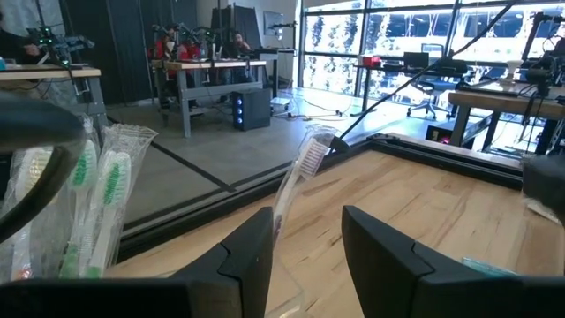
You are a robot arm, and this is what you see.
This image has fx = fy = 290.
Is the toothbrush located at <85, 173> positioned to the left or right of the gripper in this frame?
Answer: Left.
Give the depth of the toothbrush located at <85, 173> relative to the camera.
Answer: 171 mm.
